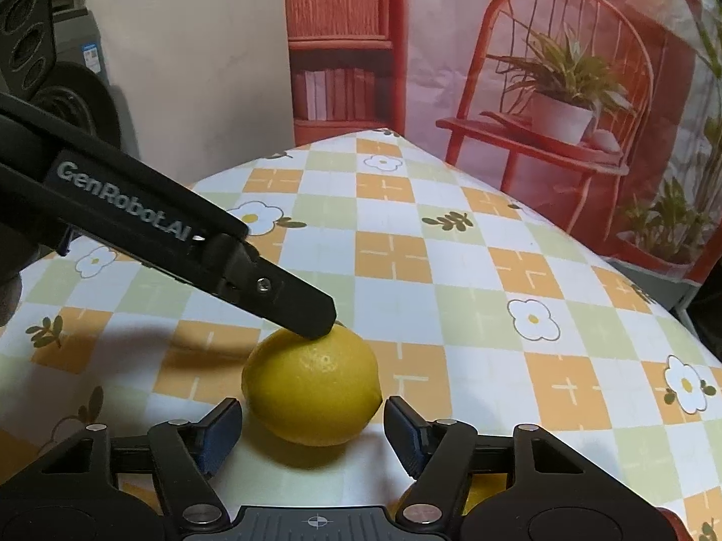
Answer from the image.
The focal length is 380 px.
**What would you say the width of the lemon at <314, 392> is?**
50 mm.

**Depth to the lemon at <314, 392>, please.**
123 mm.

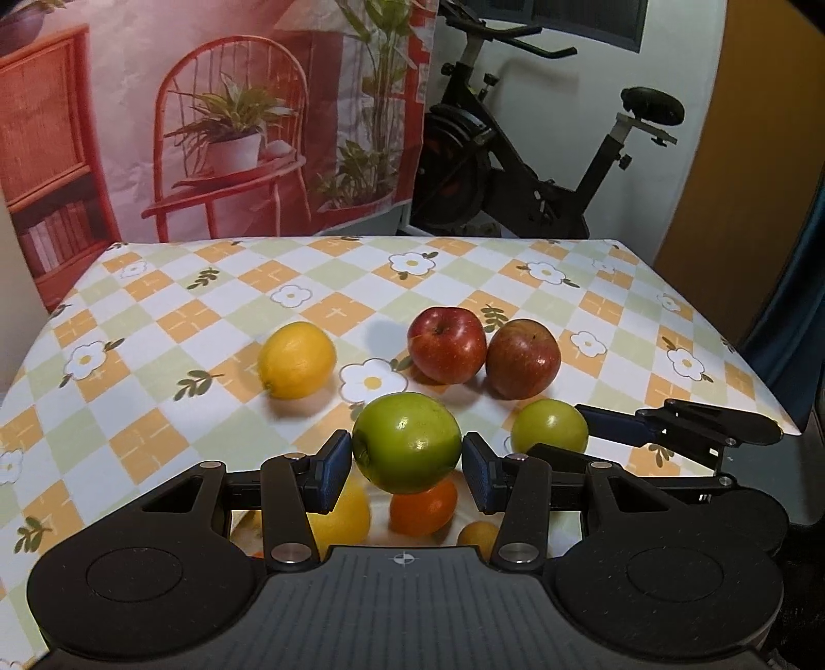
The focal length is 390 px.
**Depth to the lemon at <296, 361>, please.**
267 mm.

